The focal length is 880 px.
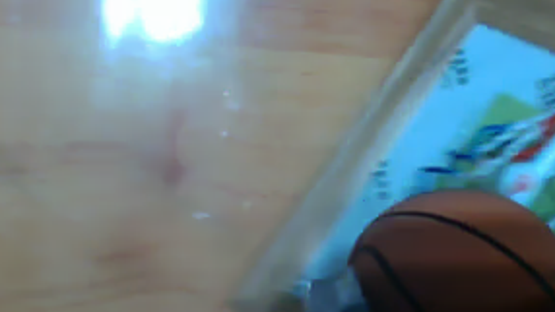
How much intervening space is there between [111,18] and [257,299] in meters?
0.196

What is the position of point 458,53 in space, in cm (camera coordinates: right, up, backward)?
(11.1, 6.3, -53.0)

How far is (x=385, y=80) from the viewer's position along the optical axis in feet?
1.837

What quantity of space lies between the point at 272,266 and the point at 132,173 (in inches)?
4.13

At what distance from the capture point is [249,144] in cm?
55.9

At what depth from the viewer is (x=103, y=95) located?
1.809ft

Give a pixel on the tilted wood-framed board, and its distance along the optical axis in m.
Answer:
(363, 187), 0.533 m

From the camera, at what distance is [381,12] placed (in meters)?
0.556

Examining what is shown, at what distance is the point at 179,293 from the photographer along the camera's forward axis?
22.16 inches

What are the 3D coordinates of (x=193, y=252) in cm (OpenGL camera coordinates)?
(-5.3, -6.1, -56.1)

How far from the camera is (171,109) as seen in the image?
0.554 metres

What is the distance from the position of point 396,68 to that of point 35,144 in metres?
0.229

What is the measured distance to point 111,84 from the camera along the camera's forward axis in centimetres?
55.1

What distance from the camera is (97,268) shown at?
0.559 metres

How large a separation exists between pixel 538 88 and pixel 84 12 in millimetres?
278

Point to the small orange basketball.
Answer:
(460, 264)
